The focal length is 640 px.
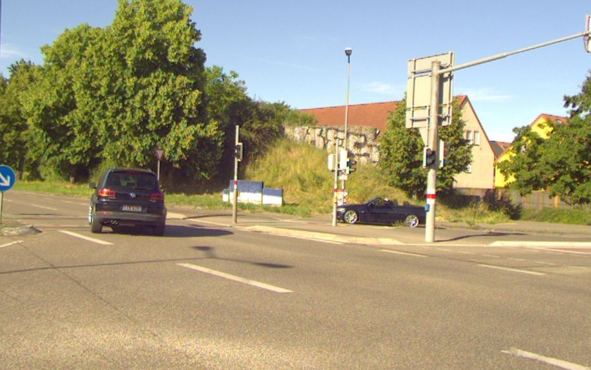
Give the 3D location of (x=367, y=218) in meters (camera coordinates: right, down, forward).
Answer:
(3.24, 1.48, 29.71)

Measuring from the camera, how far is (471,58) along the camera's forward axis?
1957cm

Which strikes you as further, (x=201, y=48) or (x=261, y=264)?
(x=201, y=48)

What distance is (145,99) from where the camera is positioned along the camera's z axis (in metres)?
36.5

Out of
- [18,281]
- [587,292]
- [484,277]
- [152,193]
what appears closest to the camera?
[18,281]

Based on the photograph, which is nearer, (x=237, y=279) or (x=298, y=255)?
(x=237, y=279)

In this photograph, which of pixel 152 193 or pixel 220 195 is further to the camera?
pixel 220 195

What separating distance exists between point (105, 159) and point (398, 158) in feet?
69.7

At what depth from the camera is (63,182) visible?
46567mm

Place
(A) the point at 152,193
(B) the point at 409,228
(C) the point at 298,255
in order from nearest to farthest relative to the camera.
1. (C) the point at 298,255
2. (A) the point at 152,193
3. (B) the point at 409,228

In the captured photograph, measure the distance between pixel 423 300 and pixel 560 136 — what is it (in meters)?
40.6

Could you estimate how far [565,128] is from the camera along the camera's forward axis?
41873mm

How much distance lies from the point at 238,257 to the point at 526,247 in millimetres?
11676

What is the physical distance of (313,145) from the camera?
1662 inches

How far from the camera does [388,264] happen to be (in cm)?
1308

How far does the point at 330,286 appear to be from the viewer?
9.54 m

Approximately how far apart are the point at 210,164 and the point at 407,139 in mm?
11941

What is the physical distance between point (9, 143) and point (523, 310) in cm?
5606

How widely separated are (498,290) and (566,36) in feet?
30.9

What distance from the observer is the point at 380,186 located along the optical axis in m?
38.8

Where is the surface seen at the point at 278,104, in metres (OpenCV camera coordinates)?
(-1.38, -6.00, 49.39)

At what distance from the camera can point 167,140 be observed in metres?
37.3

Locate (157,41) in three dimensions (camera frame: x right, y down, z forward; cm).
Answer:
(-821, -817, 3710)
